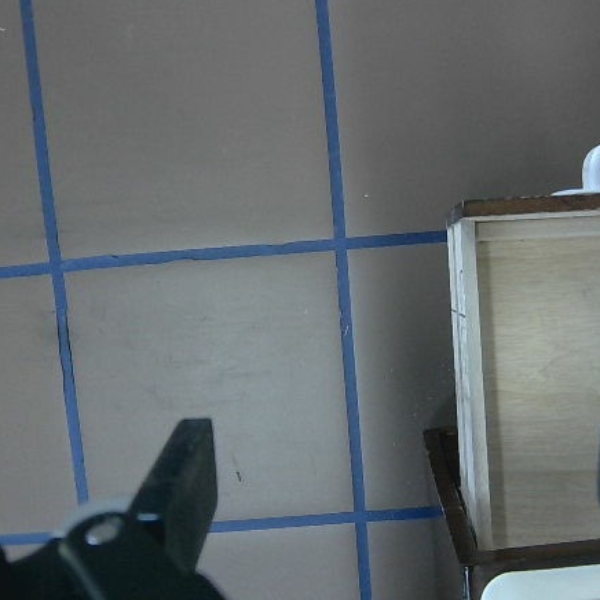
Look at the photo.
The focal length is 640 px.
Is the gap between the fingertips and the handle smaller than 60 cm?
yes
